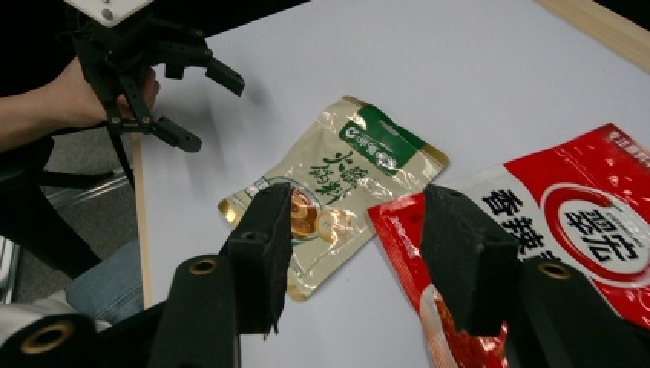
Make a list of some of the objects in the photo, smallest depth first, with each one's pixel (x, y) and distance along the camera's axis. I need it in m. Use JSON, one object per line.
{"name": "red snack bag", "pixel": [583, 203], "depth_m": 0.257}
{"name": "red snack bag", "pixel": [397, 224], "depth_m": 0.263}
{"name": "gold green food pouch", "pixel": [353, 158], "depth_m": 0.315}

